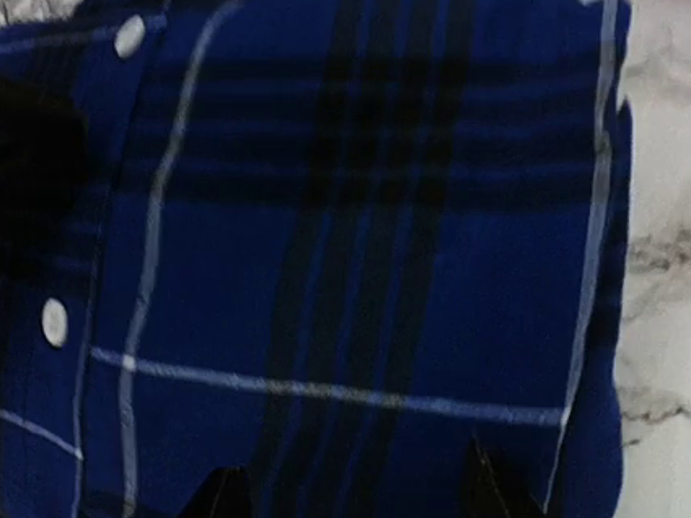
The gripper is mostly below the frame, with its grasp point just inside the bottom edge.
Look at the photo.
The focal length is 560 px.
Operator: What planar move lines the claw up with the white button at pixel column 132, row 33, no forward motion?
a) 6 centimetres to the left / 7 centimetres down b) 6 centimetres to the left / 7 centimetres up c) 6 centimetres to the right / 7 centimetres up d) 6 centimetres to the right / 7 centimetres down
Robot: b) 6 centimetres to the left / 7 centimetres up
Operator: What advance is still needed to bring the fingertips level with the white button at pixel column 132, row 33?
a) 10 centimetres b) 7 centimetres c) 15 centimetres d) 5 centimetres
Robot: a) 10 centimetres
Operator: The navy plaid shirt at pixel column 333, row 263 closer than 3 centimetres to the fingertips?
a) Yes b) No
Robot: b) No
